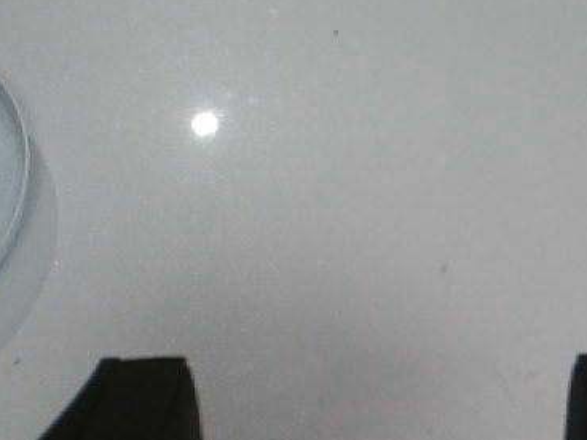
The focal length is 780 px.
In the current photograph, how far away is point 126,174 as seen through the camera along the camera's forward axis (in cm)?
40.7

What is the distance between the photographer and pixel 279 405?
35.6cm

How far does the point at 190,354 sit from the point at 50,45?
0.635 ft

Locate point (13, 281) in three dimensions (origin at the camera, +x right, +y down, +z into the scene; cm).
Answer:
(-13.2, 2.9, 38.9)

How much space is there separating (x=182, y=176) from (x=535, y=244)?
0.589ft

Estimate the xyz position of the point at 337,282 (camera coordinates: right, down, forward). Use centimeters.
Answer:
(2.1, 3.0, 37.6)

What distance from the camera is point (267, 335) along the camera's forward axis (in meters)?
0.37

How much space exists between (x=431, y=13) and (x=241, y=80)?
0.11 metres

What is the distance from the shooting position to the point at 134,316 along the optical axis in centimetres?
37.7

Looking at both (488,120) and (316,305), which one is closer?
(316,305)

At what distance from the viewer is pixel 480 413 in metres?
0.35

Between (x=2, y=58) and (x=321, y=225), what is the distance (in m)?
0.20

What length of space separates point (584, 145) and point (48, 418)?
288 mm

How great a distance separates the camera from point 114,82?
43.1 centimetres

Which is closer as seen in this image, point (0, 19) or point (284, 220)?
point (284, 220)

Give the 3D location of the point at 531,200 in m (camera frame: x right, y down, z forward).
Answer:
(0.119, -0.010, 0.385)

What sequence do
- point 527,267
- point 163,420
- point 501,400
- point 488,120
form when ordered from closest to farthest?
point 163,420, point 501,400, point 527,267, point 488,120

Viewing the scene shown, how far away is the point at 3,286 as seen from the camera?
1.274 ft

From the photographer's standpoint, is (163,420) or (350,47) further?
(350,47)

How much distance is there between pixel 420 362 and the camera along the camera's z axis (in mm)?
358

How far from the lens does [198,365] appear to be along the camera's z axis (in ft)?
1.20

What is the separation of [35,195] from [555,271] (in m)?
0.26

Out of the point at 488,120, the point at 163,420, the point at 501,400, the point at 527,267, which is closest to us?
the point at 163,420
